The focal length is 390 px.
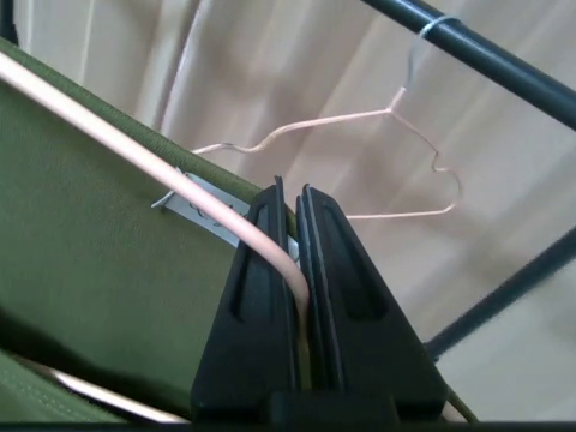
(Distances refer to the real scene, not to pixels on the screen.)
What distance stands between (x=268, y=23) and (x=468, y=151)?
0.352m

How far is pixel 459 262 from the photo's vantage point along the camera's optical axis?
0.667 metres

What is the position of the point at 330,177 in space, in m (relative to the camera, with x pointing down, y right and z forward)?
(-0.067, 0.074, 0.682)

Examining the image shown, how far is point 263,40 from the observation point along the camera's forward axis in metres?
0.607

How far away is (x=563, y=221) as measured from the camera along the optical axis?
57.3 centimetres

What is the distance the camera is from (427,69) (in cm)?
53.8

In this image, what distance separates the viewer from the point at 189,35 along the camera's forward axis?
64.8 centimetres

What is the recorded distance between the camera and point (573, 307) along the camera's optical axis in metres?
0.627

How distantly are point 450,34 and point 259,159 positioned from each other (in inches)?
18.15

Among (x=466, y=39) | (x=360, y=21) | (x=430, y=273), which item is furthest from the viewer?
(x=430, y=273)

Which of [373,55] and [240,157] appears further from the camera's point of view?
[240,157]

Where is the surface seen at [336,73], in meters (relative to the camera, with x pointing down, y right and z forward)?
(-0.213, 0.073, 0.590)

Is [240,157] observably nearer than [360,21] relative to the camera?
No

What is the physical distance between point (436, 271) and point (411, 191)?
0.159m

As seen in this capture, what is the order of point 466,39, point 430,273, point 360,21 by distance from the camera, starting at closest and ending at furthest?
point 466,39
point 360,21
point 430,273

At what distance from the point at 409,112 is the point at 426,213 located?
16.4cm

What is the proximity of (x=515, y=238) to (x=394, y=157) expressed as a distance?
21.9 centimetres

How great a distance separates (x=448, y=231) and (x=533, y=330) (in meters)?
0.228

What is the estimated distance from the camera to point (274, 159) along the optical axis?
27.93 inches

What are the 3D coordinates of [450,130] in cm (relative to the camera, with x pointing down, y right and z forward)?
(-12.2, 23.2, 57.0)

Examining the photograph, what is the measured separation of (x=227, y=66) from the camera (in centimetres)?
65.2

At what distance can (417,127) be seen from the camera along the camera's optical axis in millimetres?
584

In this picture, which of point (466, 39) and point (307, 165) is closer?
point (466, 39)
